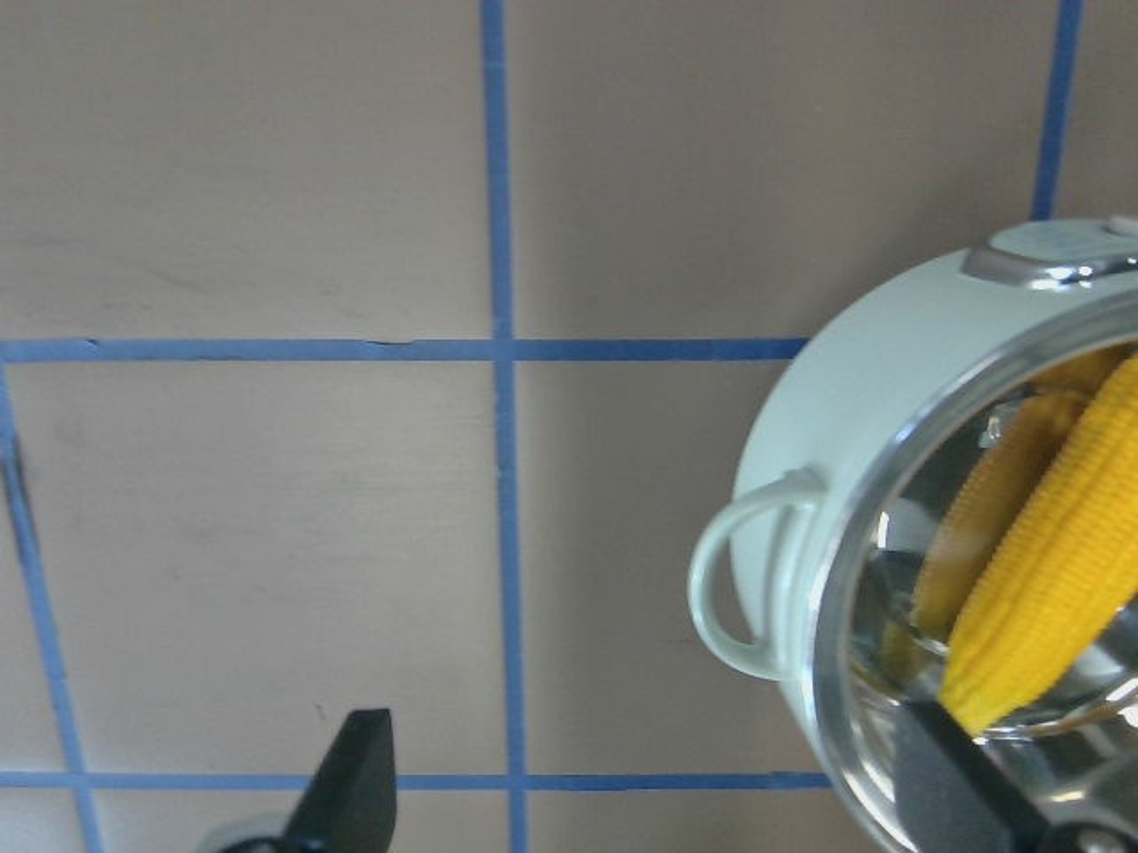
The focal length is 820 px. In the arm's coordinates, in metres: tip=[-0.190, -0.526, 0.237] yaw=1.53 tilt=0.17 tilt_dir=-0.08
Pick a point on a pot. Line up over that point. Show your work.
Pot: pixel (872, 430)
Where the gripper would land: (603, 414)
Offset right in the picture ≈ 0.085 m
Offset up in the picture ≈ 0.024 m
Picture right, in the arm's axes = (cos(yaw), sin(yaw)) = (cos(1.53), sin(1.53)) = (0.041, 0.999)
Picture up, in the arm's axes = (-sin(yaw), cos(yaw)) = (-0.999, 0.041)
Move = offset right × picture right + offset up × picture up = 0.085 × (0.041, 0.999) + 0.024 × (-0.999, 0.041) = (-0.020, 0.086) m
Target = tip + move = (-0.190, -0.526) + (-0.020, 0.086) = (-0.210, -0.440) m
Distance to move = √((-0.020)² + 0.086²) = 0.088 m
Lined up before the move (within 0.02 m)? 0.088 ≥ 0.02, so no
